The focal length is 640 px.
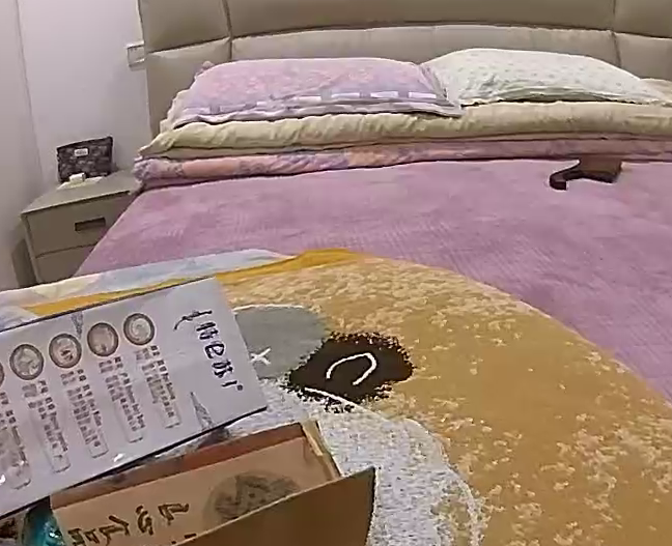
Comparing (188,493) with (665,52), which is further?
(665,52)

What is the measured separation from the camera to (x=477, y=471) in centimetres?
21.7

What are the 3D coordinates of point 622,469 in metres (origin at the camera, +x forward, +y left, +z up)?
(0.206, -0.104, -0.068)

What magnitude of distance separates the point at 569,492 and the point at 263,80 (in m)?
1.64

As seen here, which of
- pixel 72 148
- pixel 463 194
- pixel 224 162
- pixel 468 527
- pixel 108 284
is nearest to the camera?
pixel 468 527

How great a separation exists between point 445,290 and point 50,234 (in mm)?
2007

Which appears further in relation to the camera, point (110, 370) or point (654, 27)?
point (654, 27)

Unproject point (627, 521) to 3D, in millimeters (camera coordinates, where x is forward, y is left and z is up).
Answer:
(184, -97, -79)

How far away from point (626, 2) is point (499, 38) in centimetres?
53.6

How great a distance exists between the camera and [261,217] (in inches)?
48.37

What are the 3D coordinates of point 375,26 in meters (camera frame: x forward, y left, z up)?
(2.048, -0.116, 0.839)

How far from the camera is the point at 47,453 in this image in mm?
176

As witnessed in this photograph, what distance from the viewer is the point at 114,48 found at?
7.232ft

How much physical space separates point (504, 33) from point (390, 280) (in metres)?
1.96

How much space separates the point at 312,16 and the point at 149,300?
2.00 meters

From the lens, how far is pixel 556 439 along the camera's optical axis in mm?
227

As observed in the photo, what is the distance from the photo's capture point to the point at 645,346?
0.66m

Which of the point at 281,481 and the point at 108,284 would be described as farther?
the point at 108,284

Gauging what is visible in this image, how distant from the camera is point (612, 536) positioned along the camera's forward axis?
180 mm

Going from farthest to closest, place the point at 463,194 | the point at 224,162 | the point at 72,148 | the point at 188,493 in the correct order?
the point at 72,148
the point at 224,162
the point at 463,194
the point at 188,493

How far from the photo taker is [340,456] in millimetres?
233

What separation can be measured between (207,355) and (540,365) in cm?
14.6

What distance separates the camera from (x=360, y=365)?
0.29m
